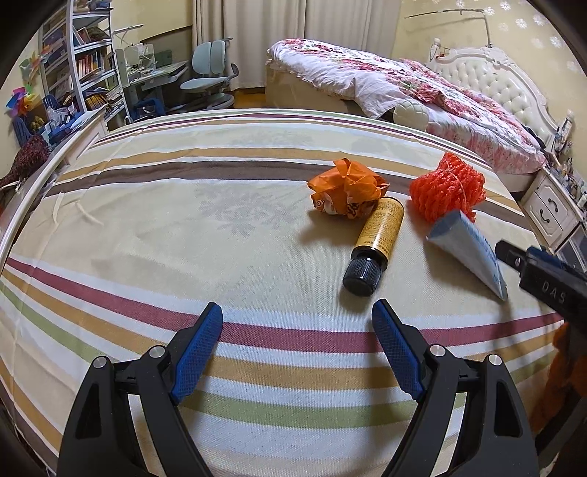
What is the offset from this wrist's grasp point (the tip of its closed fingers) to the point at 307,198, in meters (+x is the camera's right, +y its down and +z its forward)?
(0.009, -0.073, 0.044)

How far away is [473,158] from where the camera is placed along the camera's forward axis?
10.97 inches

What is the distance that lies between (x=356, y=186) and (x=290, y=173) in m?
0.080

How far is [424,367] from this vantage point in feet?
0.210

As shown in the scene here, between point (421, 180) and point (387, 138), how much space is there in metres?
0.142

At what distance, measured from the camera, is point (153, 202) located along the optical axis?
166 millimetres

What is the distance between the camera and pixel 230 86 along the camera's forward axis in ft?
6.700

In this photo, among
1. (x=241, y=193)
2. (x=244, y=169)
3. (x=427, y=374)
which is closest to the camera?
(x=427, y=374)

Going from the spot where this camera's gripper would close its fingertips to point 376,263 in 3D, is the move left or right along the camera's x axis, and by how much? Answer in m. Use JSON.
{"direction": "right", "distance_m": 0.045}

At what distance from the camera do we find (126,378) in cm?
5.6

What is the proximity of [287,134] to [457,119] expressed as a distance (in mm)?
655

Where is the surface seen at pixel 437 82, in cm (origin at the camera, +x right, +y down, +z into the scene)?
(125.1, -145.8, 128.9)

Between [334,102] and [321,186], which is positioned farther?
[334,102]

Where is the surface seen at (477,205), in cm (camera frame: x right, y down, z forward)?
(20.4, -4.7, 19.1)

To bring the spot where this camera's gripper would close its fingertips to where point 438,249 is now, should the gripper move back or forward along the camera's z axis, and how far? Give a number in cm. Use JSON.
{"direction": "forward", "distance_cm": 2.0}

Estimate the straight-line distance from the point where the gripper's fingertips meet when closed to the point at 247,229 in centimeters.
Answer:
6.2

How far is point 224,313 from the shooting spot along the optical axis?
0.116 metres

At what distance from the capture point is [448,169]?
14.0cm

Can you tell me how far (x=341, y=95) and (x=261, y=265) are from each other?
2.183 feet

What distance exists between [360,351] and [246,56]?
2.831 metres

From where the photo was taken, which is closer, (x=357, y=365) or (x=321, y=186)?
(x=357, y=365)

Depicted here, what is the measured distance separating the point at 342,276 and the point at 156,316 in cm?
11.5

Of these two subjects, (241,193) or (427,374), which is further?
(241,193)

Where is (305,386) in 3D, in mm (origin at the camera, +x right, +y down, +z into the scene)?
(4, 68, 95)

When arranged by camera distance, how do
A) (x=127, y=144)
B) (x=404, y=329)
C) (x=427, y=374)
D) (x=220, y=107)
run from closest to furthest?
(x=427, y=374), (x=404, y=329), (x=127, y=144), (x=220, y=107)

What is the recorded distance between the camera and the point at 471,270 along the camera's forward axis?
130mm

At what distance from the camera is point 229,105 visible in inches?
71.64
